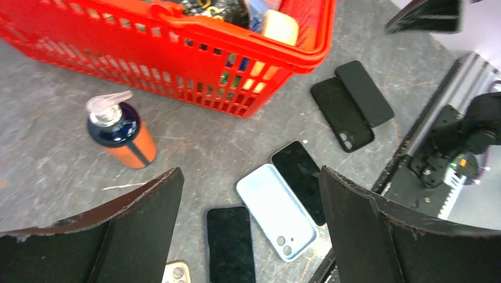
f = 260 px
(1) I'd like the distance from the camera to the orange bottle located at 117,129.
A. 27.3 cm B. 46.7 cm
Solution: A. 27.3 cm
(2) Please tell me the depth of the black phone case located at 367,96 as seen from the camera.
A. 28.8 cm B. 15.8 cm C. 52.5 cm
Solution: C. 52.5 cm
